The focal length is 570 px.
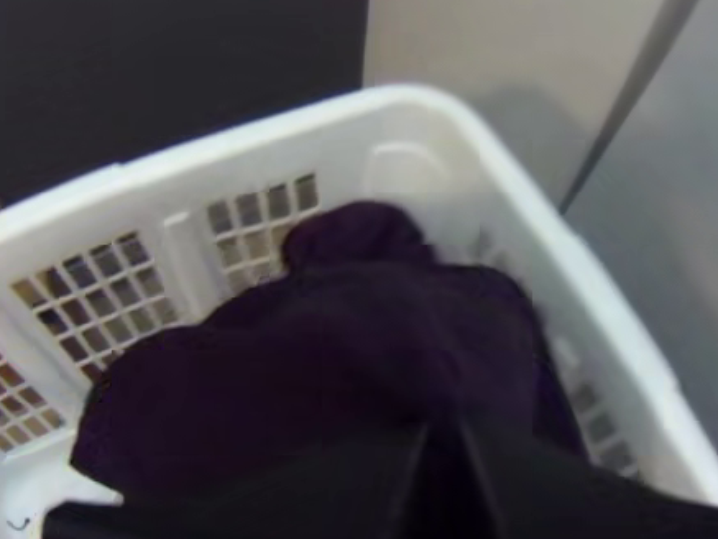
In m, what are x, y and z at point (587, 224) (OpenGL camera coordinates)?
(0.256, 0.052, -0.602)

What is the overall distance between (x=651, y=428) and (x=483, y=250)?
6.14 inches

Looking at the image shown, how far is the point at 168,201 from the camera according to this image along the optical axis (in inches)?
13.43

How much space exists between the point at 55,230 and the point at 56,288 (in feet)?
0.23

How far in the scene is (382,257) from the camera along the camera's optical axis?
387mm

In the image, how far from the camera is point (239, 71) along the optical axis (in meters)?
0.94

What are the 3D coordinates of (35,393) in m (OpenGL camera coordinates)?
(-0.286, -0.104, -0.429)

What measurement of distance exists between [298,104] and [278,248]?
72.1 centimetres

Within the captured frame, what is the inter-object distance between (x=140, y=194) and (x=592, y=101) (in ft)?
1.43

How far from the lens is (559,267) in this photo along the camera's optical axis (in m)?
0.30

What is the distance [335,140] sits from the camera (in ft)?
1.20

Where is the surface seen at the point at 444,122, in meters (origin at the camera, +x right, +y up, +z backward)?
(0.055, 0.097, -0.362)

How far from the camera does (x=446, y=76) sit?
0.78 meters

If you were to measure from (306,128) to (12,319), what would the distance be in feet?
0.80

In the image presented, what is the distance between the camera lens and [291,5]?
87.0 cm

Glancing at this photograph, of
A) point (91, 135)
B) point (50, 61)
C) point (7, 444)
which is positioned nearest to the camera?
point (7, 444)

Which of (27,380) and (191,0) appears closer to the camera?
(27,380)

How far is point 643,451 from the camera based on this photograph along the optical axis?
0.27 metres

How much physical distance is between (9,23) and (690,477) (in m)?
0.92

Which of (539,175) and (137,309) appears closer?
(137,309)

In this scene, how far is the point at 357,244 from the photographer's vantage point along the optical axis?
392mm

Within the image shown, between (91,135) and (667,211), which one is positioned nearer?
(667,211)

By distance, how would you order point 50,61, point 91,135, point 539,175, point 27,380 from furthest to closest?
point 91,135 > point 50,61 > point 539,175 > point 27,380
